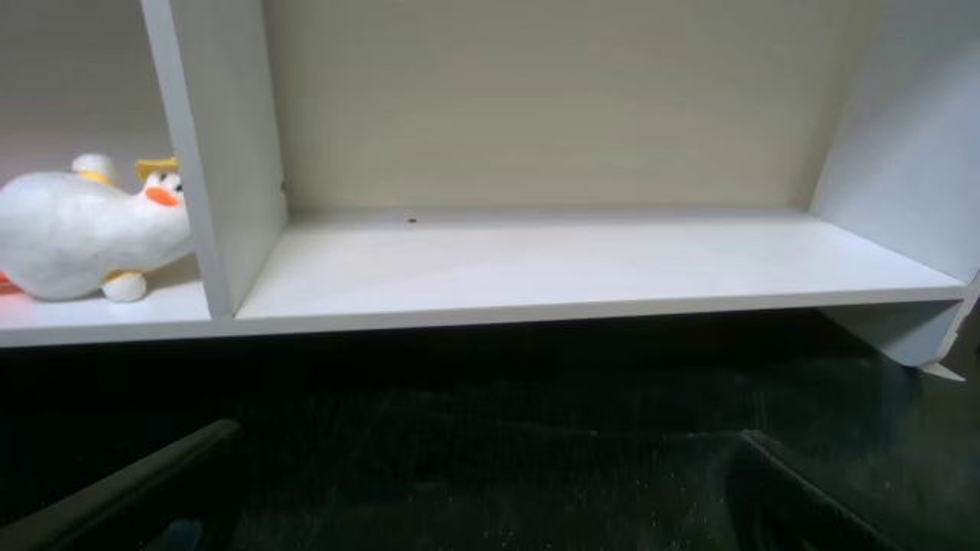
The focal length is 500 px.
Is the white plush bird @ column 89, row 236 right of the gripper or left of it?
left
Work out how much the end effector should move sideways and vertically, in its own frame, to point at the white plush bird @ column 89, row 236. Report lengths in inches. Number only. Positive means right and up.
[-9.1, -1.5]
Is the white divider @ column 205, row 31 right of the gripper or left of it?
left
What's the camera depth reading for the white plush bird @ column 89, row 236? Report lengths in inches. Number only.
11.1
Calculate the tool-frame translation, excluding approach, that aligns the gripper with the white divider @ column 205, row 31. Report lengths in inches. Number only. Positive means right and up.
[-6.2, 2.6]
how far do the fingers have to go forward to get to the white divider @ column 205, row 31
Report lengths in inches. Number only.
9.0
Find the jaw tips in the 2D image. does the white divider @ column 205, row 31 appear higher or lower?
higher
